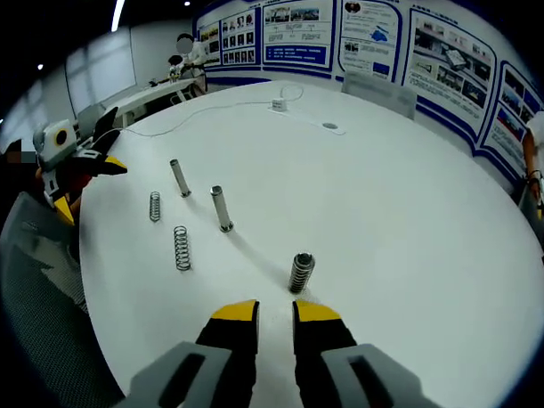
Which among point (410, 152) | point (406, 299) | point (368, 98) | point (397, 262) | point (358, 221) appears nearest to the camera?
point (406, 299)

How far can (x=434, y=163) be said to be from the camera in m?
0.359

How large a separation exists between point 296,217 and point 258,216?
4.6 centimetres

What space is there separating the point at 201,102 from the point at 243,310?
793mm

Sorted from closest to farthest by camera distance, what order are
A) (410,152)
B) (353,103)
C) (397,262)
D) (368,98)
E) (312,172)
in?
(397,262), (312,172), (410,152), (353,103), (368,98)

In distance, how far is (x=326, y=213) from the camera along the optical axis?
0.230m

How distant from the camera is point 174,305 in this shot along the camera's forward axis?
5.71 inches

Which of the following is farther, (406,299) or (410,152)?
(410,152)

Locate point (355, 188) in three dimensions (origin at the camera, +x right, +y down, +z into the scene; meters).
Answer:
(0.127, -0.025, 0.265)

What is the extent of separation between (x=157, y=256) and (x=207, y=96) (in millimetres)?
804

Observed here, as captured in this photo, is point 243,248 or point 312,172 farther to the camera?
point 312,172

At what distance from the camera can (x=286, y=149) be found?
1.125 feet

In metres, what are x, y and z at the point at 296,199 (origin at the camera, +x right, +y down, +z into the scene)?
(0.032, -0.005, 0.247)

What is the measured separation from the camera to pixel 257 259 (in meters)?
0.184

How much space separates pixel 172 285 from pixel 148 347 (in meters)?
0.075

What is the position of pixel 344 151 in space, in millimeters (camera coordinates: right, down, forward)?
(142, -105, 345)

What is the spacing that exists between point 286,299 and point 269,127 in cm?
37.7

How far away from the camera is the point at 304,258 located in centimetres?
12.3

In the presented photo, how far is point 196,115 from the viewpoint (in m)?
0.529

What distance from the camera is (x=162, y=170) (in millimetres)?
305

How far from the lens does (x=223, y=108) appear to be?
565 mm

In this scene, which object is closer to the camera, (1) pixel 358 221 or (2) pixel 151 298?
(2) pixel 151 298

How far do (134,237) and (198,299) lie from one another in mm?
132
